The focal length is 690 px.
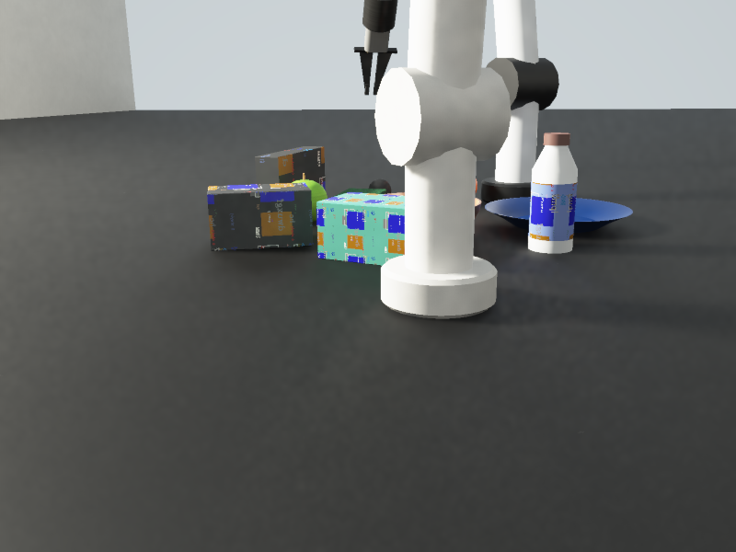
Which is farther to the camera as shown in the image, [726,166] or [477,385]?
[726,166]

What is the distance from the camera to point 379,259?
0.77m

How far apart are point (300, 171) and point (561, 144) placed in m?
0.44

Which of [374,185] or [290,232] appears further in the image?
[374,185]

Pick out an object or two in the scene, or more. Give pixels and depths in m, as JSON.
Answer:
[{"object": "bottle", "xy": [553, 197], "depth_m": 0.800}, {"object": "box", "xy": [361, 227], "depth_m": 0.770}]

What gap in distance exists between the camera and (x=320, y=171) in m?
1.16

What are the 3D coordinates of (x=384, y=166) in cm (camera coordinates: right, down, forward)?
(4.0, -26.8, 168.6)

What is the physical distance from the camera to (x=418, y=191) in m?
0.59

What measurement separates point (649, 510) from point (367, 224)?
489 millimetres

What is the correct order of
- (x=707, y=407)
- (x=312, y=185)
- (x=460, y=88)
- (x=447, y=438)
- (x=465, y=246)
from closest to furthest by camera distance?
1. (x=447, y=438)
2. (x=707, y=407)
3. (x=460, y=88)
4. (x=465, y=246)
5. (x=312, y=185)

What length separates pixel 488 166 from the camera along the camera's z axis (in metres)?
1.68

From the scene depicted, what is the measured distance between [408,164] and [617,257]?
343 millimetres

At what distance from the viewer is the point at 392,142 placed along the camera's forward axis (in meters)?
0.59

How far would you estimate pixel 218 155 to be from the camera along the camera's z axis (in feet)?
6.63

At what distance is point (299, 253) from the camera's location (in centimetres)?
83.1

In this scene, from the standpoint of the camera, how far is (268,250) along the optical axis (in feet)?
2.78

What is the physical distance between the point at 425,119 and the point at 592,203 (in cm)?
57.2

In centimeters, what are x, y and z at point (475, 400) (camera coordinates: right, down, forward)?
(6.9, 8.0, 44.1)
